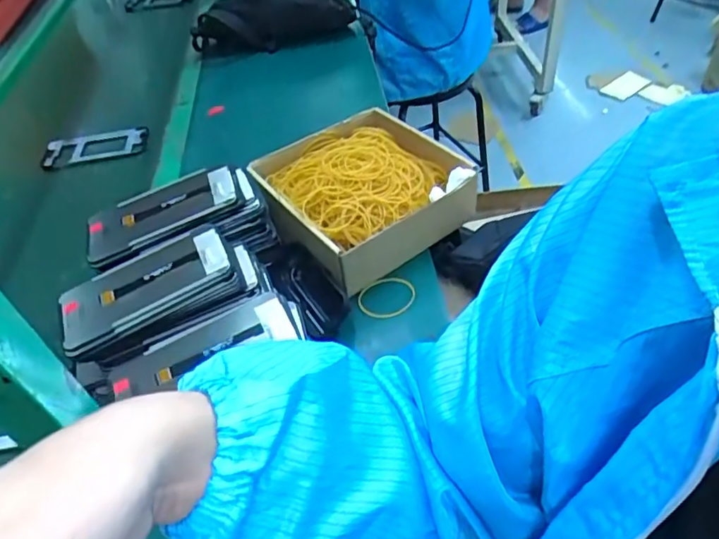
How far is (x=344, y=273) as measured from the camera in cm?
54.3

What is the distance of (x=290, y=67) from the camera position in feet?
3.238

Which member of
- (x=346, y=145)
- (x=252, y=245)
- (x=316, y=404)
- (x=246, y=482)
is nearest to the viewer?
(x=246, y=482)

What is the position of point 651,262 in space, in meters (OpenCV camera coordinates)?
(0.126, -0.003, 0.237)

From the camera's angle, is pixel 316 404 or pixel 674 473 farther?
pixel 316 404

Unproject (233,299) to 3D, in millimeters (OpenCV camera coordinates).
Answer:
(-113, 27, 495)

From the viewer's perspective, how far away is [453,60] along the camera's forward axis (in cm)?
144.8

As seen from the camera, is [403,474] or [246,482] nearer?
[246,482]

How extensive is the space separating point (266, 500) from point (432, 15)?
1251mm

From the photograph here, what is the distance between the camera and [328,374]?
266 millimetres

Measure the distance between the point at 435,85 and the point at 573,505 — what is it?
1.392 m

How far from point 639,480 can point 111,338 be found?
41.0 centimetres

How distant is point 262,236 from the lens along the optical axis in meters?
0.576

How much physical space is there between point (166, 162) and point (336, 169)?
44.4cm

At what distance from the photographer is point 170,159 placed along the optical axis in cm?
92.9

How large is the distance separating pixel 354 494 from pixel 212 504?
0.245 feet

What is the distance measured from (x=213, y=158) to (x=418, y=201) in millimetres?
567

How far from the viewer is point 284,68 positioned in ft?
3.235

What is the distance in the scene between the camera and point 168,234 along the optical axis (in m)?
0.535

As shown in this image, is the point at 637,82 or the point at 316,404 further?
the point at 637,82

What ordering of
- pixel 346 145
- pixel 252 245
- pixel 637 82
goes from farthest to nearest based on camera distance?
pixel 637 82
pixel 346 145
pixel 252 245

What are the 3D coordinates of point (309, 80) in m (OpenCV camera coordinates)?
(-0.089, -0.336, 0.972)

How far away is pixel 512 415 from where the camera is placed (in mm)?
296
